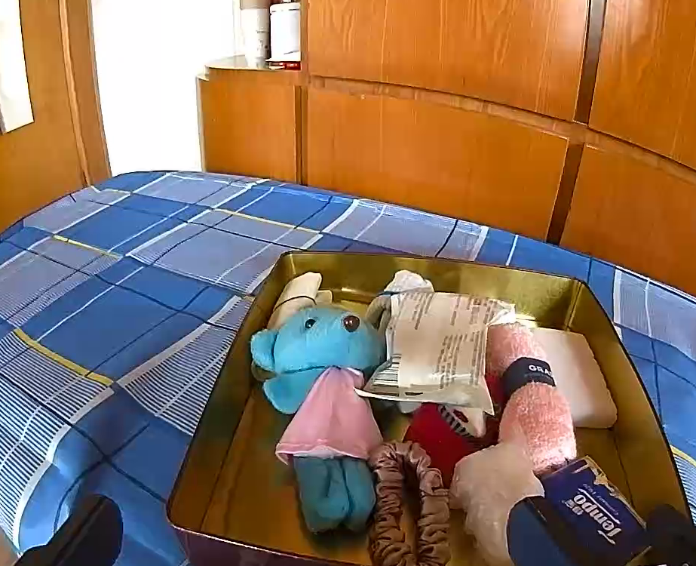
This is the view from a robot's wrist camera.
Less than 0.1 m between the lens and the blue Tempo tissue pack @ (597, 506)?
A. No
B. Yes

A.

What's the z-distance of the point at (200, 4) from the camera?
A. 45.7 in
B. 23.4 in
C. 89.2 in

A.

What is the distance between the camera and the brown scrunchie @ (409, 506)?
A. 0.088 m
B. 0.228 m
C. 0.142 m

B.

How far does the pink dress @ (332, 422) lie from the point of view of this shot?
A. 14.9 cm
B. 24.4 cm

B.

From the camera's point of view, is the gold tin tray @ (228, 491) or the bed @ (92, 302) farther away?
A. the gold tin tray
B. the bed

B.

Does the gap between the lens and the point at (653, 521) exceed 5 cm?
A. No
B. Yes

B.

